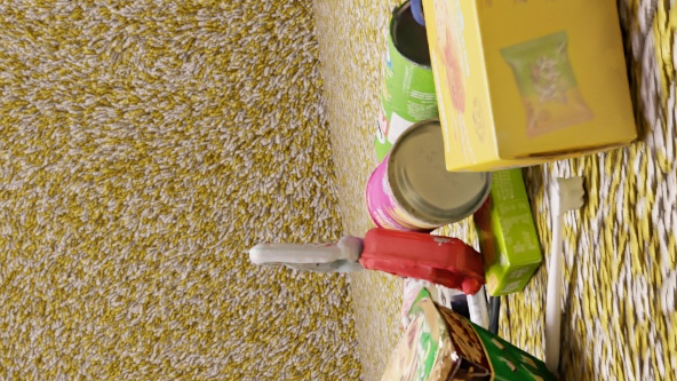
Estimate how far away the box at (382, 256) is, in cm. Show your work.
Edge pixels: (251, 247), (485, 280)
Physical span across the view ≈ 18.2 cm
Span in the image = √((485 - 251)² + (280 - 247)²) = 236 px
Focal length ≈ 1050 px
Distance from the camera = focal length · physical span / span in the image = 1050 · 18.2 / 236 = 81.0 cm
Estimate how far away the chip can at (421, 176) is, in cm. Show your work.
Edge pixels: (366, 184), (491, 183)
Physical span across the view ≈ 9.1 cm
Span in the image = √((491 - 366)² + (184 - 183)²) = 125 px
Distance from the camera = focal length · physical span / span in the image = 1050 · 9.1 / 125 = 76.4 cm
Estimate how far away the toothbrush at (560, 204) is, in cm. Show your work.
Edge pixels: (563, 177), (557, 372)
Physical span across the view ≈ 11.9 cm
Span in the image = √((563 - 557)² + (372 - 177)²) = 195 px
Distance from the camera = focal length · physical span / span in the image = 1050 · 11.9 / 195 = 64.1 cm
